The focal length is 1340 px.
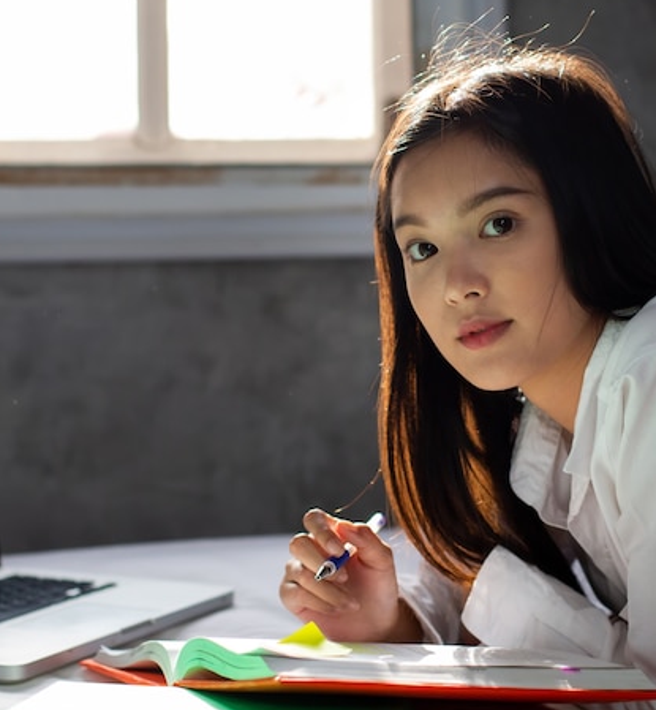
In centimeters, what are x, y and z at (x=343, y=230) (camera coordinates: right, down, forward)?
(3, -20, 219)

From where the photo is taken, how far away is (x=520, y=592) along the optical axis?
44.8 inches

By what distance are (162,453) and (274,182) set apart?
48 cm

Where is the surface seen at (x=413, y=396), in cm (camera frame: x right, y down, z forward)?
(9, 4, 140)

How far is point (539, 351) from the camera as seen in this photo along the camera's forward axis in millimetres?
1200

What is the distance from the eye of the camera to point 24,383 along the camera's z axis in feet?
6.94

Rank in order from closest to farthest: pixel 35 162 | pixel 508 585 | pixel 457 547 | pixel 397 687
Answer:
pixel 397 687, pixel 508 585, pixel 457 547, pixel 35 162

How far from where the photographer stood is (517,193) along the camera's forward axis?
3.86ft

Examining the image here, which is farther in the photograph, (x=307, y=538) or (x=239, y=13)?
(x=239, y=13)

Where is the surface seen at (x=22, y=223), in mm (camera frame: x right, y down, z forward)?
(-466, -200, 2065)

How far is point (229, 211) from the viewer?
2.15 metres

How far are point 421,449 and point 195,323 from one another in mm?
869

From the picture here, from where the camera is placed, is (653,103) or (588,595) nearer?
(588,595)

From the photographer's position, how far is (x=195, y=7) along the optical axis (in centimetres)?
221

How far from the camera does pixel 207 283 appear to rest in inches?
86.1

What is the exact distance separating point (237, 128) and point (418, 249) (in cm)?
108

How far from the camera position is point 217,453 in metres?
2.22

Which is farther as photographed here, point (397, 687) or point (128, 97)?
point (128, 97)

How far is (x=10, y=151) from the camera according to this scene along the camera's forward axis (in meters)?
2.15

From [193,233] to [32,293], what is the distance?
27 cm

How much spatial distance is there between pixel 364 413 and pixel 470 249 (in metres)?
1.11

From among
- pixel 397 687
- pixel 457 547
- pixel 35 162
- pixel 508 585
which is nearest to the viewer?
pixel 397 687

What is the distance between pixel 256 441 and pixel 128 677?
120cm
